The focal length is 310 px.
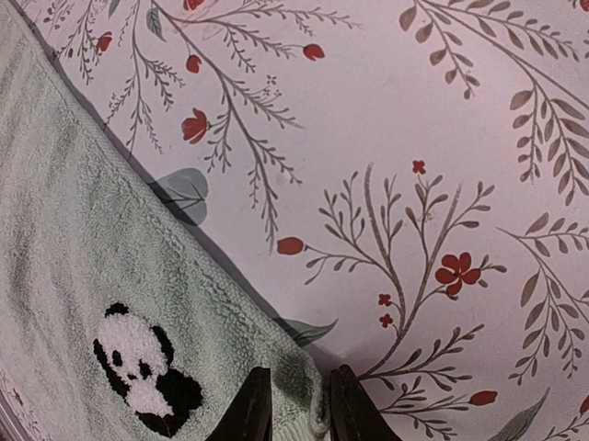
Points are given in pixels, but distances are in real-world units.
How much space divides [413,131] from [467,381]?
0.08 m

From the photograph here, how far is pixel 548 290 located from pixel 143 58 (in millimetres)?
169

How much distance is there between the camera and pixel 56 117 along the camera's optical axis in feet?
0.40

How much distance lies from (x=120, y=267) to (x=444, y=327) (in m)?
0.12

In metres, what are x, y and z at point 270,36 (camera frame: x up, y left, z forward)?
(0.061, 0.009, 0.092)

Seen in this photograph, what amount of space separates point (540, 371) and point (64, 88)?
0.23m

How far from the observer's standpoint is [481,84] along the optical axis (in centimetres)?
7.6

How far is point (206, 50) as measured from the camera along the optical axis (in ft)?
0.32

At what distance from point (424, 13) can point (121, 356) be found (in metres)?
0.18

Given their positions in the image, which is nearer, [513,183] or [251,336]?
[513,183]

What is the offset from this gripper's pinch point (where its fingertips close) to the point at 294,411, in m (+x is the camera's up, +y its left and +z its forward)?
(-0.016, 0.002, 0.003)

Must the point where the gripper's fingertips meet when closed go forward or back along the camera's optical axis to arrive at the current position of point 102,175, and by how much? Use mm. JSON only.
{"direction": "forward", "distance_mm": 20}

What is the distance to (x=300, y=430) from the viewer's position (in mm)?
97

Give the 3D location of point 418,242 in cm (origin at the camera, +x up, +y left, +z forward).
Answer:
(-0.7, -3.5, 8.5)

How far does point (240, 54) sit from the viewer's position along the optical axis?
0.10 m

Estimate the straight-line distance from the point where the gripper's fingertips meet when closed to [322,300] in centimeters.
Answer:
2.8

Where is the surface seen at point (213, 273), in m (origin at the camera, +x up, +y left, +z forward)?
(-0.018, 0.028, 0.101)

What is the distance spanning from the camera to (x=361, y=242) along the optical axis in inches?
3.52

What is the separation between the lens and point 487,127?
0.08 metres

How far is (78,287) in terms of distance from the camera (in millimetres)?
123

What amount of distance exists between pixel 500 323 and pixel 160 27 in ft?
0.54

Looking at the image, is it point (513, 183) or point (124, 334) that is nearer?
point (513, 183)

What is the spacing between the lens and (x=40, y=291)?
135 mm

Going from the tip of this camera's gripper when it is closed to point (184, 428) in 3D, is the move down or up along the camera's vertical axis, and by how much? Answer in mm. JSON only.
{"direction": "down", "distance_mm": 39}

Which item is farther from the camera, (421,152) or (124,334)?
(124,334)
